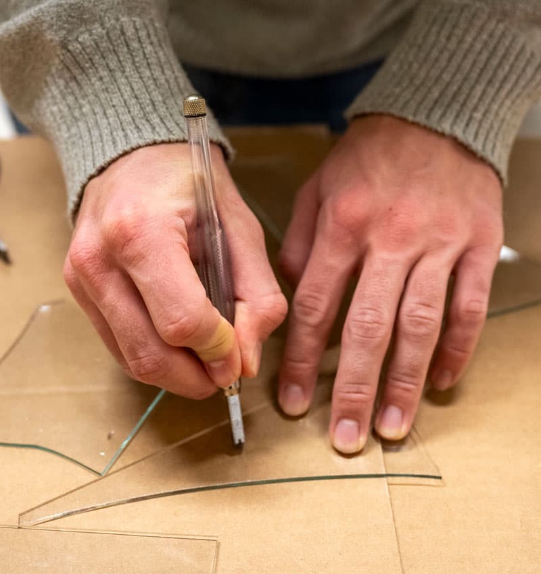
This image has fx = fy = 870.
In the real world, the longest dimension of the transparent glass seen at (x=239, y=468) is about 19.5cm.
